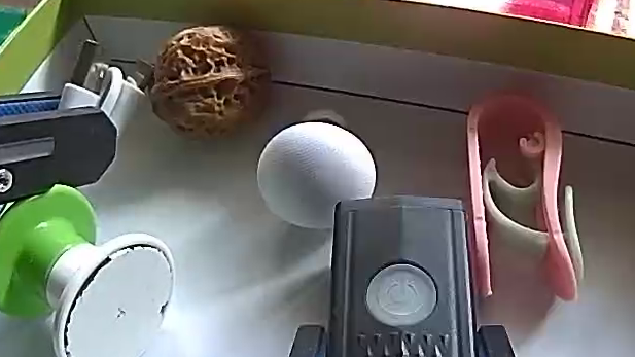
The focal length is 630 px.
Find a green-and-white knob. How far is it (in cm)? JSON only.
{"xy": [79, 280], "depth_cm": 10.9}
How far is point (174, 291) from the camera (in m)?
0.142
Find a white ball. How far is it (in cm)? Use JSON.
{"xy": [317, 173], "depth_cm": 13.4}
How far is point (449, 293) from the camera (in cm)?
11.3
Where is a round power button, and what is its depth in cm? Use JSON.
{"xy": [398, 299], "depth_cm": 11.3}
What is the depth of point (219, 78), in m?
0.148
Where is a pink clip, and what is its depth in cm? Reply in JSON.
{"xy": [517, 188], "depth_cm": 13.6}
